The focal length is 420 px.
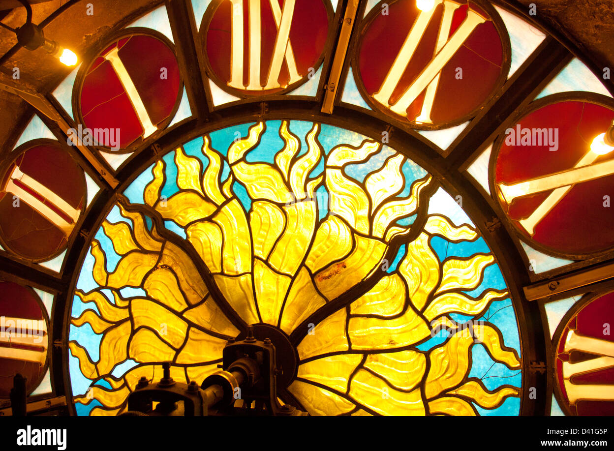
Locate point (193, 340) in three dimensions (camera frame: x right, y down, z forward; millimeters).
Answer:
(-1155, 1163, 4297)

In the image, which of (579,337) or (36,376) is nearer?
(579,337)

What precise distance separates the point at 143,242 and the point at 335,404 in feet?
8.31

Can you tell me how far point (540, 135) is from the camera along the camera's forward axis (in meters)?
3.64

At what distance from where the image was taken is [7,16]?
3558mm

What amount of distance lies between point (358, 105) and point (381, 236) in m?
1.26

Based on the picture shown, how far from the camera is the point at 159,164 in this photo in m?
4.40

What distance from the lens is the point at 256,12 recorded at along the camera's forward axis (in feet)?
13.1

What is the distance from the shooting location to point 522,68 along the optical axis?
360 centimetres

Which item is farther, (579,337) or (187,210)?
(187,210)

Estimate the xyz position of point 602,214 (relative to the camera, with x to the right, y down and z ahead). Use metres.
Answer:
(2.50, -0.10, 3.53)

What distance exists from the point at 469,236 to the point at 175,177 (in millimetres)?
2962

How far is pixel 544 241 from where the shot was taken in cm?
374

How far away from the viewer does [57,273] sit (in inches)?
183

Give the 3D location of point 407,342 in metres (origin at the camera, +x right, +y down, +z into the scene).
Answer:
(0.92, 1.07, 3.87)

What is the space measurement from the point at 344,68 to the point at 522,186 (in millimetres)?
1942

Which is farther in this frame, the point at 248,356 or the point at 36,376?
the point at 36,376

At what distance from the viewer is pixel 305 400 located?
4.05 meters

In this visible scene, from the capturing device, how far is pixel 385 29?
3803mm

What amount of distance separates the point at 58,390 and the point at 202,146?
3059mm

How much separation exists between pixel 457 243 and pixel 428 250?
0.87 feet
